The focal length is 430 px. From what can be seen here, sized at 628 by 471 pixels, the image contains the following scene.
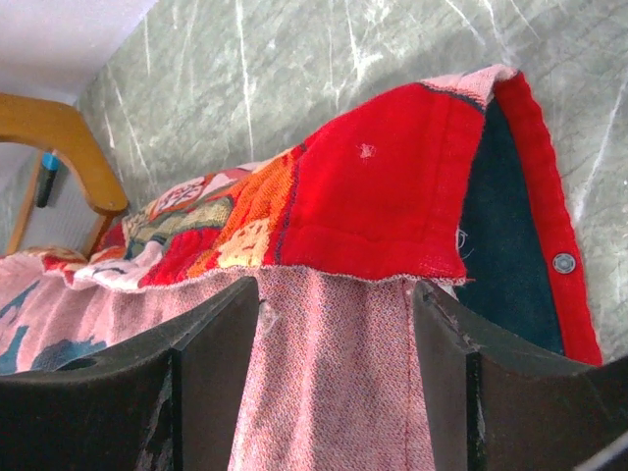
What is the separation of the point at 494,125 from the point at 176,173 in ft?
1.085

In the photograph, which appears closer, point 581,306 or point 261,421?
point 261,421

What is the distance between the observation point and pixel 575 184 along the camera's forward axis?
0.735 feet

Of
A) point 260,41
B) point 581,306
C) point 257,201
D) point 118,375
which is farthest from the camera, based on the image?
point 260,41

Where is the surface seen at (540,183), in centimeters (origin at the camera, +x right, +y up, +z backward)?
(12.8, 3.0, -23.0)

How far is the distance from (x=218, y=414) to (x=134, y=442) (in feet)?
0.137

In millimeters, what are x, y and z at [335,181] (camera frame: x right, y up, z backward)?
(9, 22, -175)

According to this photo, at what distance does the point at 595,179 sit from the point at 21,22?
1.795ft

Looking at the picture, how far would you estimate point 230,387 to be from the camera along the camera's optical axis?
11.9 cm

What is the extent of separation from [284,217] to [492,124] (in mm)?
149

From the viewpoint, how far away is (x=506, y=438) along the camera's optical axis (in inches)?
2.35

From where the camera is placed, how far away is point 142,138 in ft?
1.621

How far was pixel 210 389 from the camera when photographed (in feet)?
0.338

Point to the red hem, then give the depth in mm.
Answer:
(370, 196), 173 mm

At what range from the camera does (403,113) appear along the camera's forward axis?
19.0 cm

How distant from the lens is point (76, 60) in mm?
526

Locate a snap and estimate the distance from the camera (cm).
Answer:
[565, 261], 22.5 cm

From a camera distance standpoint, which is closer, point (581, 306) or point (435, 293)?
point (435, 293)

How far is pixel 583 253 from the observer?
0.734 ft
